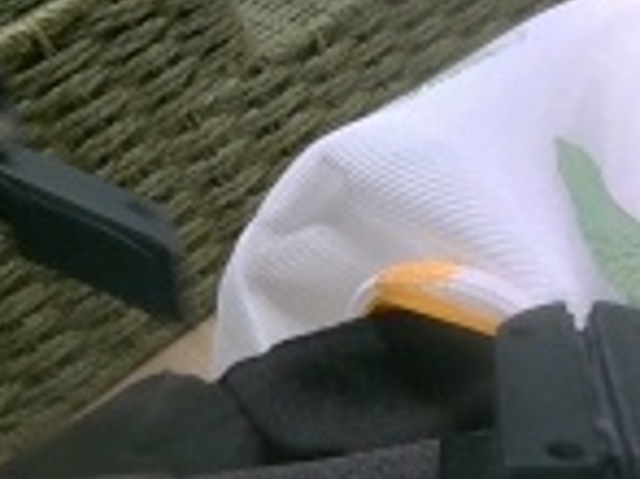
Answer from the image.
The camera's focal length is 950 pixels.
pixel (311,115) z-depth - 353 mm
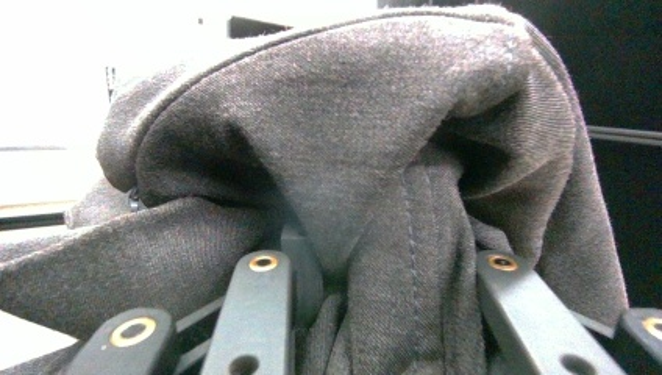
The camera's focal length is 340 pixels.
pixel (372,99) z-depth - 71 mm
